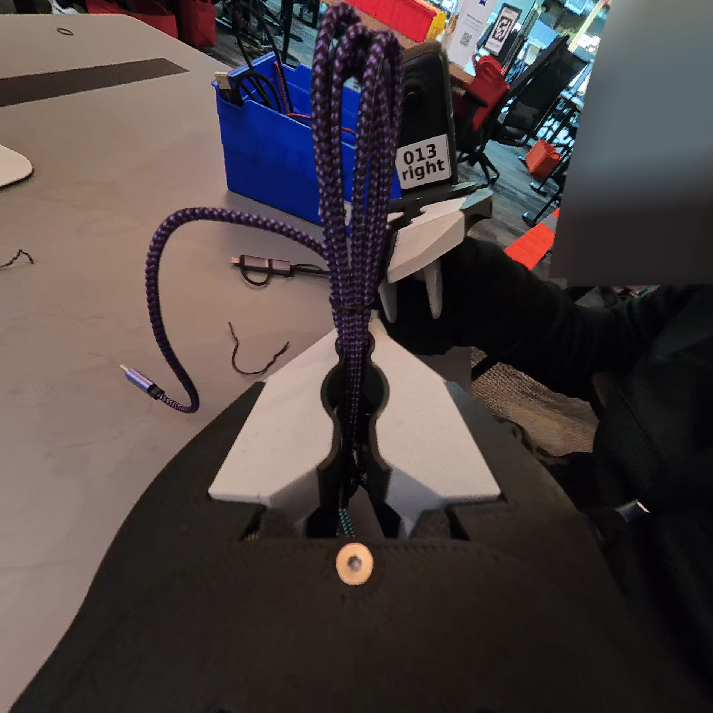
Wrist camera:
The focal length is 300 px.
The spot at pixel (630, 390) closer than 10 centimetres to the lens? Answer yes or no. No.
What's the 3D distance the spot at pixel (18, 134) to the spot at pixel (326, 708)? No need to be exact. Say it as you would aloud. Fifty-one centimetres.
Estimate the distance from the camera to the spot at pixel (326, 708). No need to be exact. Say it as you would aloud. Four centimetres.
In this picture, how far from the camera is the spot at pixel (501, 708)? No need to be exact. Say it as you would aloud. Four centimetres.
From this vantage point, how far off is the spot at pixel (460, 248)? No need to be exact. Say it as you would aloud. Twenty-three centimetres.
camera to the spot at pixel (503, 14) longer than camera to the spot at pixel (527, 315)? Answer yes or no. Yes.
More than 55 centimetres between the camera and the spot at pixel (18, 134)? Answer yes or no. No.
How far is the spot at pixel (527, 315) to the spot at pixel (630, 390)? No need to be exact. Say it as you would aloud. Eleven centimetres.
